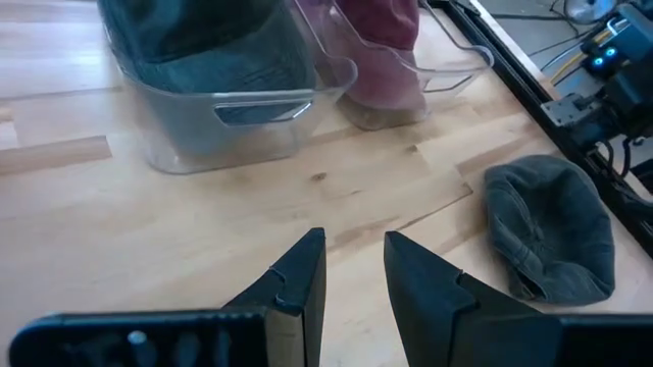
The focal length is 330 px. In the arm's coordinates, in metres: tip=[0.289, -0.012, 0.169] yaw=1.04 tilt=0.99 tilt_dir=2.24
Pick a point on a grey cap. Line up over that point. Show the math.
Grey cap: at (549, 228)
Going straight down, the gripper lands at: (228, 324)
Offset right in the picture ~ 0.388 m
Offset up in the picture ~ 0.137 m
Picture right, in the arm's axes = (cos(yaw), sin(yaw)) = (cos(1.04), sin(1.04)) = (0.506, 0.862)
Picture up, in the arm's axes = (-sin(yaw), cos(yaw)) = (-0.862, 0.506)
Move = offset right * picture right + offset up * picture up = 0.388 * (0.506, 0.862) + 0.137 * (-0.862, 0.506) = (0.078, 0.404) m
Target = tip + move = (0.289, -0.012) + (0.078, 0.404) = (0.367, 0.392) m
Length of the move = sqrt(0.078**2 + 0.404**2) = 0.411 m
Lined up to begin with (within 0.02 m)? 0.411 >= 0.02, so no
